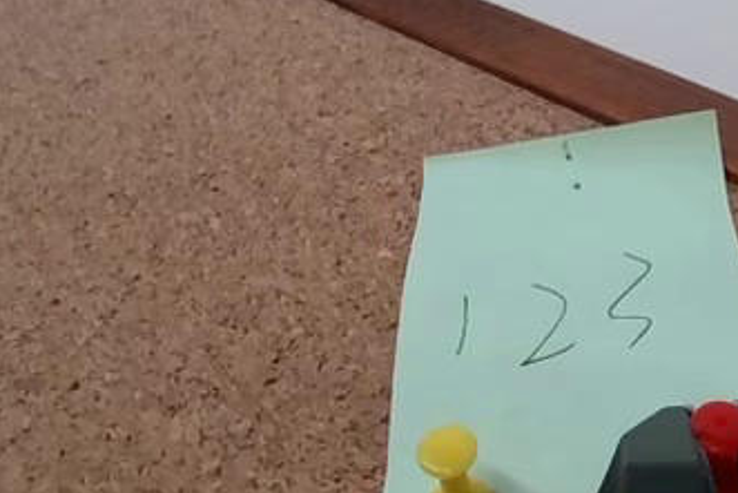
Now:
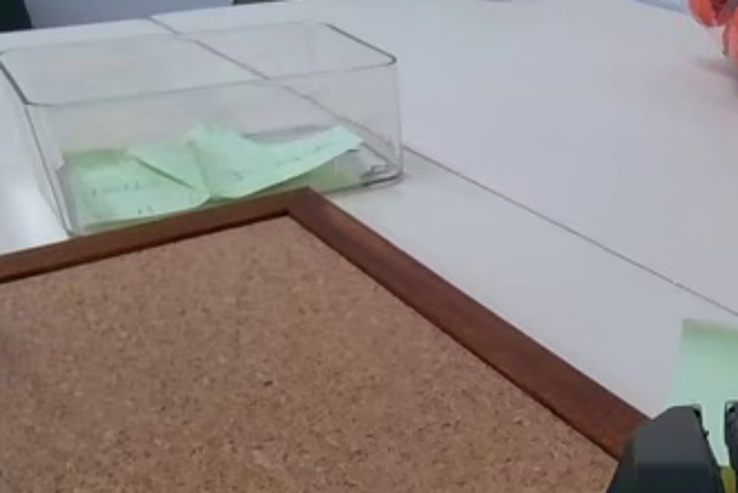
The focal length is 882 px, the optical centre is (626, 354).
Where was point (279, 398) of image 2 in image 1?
out of view
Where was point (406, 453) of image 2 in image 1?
[150, 73]
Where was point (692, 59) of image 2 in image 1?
out of view
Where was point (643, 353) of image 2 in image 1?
out of view
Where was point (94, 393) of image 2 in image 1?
out of view
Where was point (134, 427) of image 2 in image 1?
out of view
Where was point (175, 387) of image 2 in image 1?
out of view
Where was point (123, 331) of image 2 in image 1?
out of view
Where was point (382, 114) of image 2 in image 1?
out of view
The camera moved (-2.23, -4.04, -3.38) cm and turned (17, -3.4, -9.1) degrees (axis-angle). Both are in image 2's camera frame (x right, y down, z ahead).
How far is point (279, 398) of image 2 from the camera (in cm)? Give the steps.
In image 1: out of view, so can't triangulate
Depth by eye: about 23.9 cm
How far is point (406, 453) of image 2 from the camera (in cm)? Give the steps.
In image 1: (150, 73)
Lens distortion: small
Without the rotation = (150, 73) rotated by (-17, 3.4, 9.1) degrees = (266, 286)
Shift in y = 286 - 453 = -167 px
Pixels from centre = 286 - 354 = -68 px
Depth = (focal length * move down - pixels from centre * move ahead) / shift = (882 * (-4.04) - (-68) * (-3.38)) / (-167) = (-3563.28 - 229.84) / (-167) = -3793.12 / (-167) = 22.7 cm
